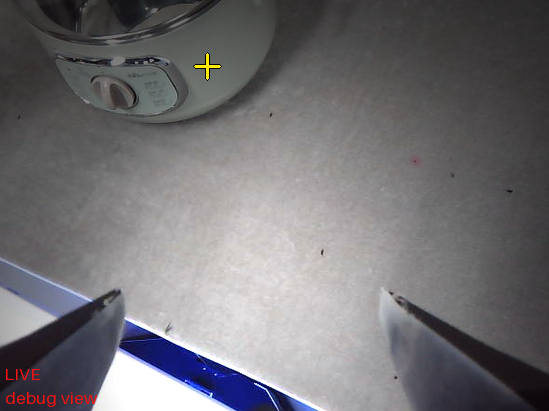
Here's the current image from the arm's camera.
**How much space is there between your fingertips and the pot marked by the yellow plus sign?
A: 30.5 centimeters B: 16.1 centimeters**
A

